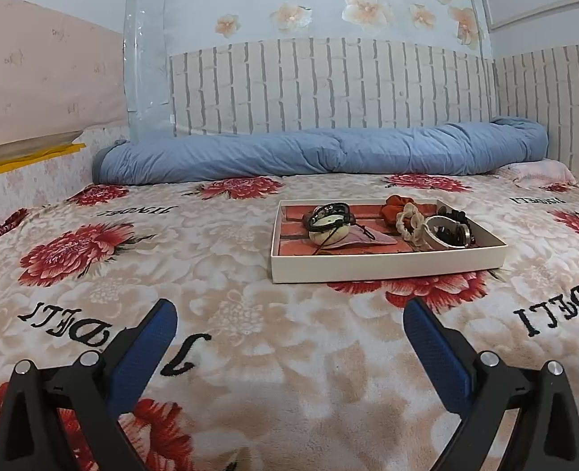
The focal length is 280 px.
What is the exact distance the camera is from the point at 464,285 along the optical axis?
0.936 ft

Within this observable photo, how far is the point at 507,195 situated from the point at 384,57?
36.77 inches

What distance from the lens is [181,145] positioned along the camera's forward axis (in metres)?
0.957

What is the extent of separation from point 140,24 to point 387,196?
1545 mm

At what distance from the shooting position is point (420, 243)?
38.5cm

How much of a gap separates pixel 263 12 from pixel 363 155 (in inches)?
36.83

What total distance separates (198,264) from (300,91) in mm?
1134

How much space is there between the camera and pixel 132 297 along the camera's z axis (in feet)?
0.943

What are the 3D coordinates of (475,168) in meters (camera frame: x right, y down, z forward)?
(0.716, -0.247, 0.865)

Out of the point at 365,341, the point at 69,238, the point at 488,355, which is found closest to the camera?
the point at 488,355

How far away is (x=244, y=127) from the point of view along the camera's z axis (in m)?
1.283

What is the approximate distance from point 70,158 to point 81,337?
0.947 m

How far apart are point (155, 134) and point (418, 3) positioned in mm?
1614

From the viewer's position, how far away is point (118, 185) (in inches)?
37.92

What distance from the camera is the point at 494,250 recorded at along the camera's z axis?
0.299 metres

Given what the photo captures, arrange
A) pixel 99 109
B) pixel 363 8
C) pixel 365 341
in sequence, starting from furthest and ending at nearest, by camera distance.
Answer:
pixel 363 8, pixel 99 109, pixel 365 341

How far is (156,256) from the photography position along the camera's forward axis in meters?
0.388

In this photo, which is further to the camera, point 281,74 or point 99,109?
point 281,74

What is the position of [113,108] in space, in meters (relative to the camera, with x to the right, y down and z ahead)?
(-0.852, -0.601, 1.029)

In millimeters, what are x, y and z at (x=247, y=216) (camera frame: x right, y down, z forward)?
(-85, -38, 550)

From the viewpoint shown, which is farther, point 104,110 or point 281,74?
point 281,74

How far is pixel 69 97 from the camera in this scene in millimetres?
721

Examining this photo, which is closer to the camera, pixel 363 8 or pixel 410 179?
pixel 410 179
